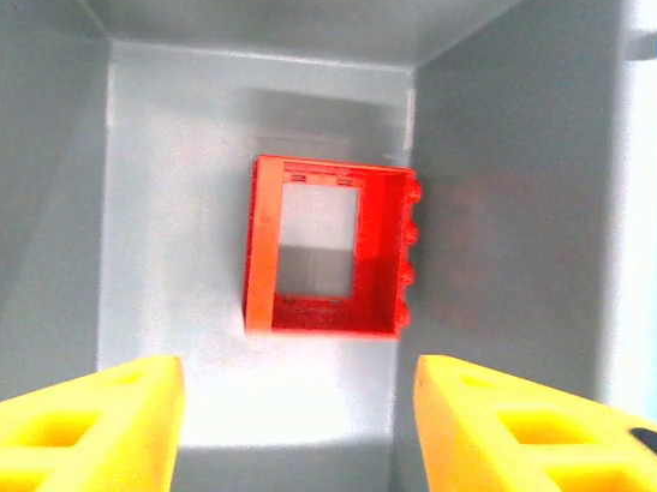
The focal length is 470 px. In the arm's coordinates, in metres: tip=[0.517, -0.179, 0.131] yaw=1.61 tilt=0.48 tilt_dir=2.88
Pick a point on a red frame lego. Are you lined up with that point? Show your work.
Red frame lego: pixel (263, 264)
Spot straight below the gripper: (265, 305)
Offset right in the image ≈ -0.001 m
Offset up in the image ≈ 0.014 m
Image right, in the arm's axes = (cos(yaw), sin(yaw)) = (cos(1.61), sin(1.61)) = (-0.039, 0.999)
Image up, in the arm's axes = (-sin(yaw), cos(yaw)) = (-0.999, -0.039)
Move = offset right × image right + offset up × image up = -0.001 × (-0.039, 0.999) + 0.014 × (-0.999, -0.039) = (-0.014, -0.002) m
Goal = tip + move = (0.517, -0.179) + (-0.014, -0.002) = (0.503, -0.181) m
Distance to move = √((-0.014)² + (-0.002)²) = 0.014 m
Lined up (within 0.02 m)? 0.014 < 0.02, so yes
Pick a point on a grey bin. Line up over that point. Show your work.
Grey bin: pixel (23, 217)
Spot straight below the gripper: (265, 305)
Offset right in the image ≈ -0.066 m
Offset up in the image ≈ 0.033 m
Image right, in the arm's axes = (cos(yaw), sin(yaw)) = (cos(1.61), sin(1.61)) = (-0.039, 0.999)
Image up, in the arm's axes = (-sin(yaw), cos(yaw)) = (-0.999, -0.039)
Move = offset right × image right + offset up × image up = -0.066 × (-0.039, 0.999) + 0.033 × (-0.999, -0.039) = (-0.030, -0.067) m
Goal = tip + move = (0.517, -0.179) + (-0.030, -0.067) = (0.487, -0.246) m
Distance to move = √((-0.030)² + (-0.067)²) = 0.073 m
Lined up to begin with (within 0.02 m)? 0.073 ≥ 0.02, so no
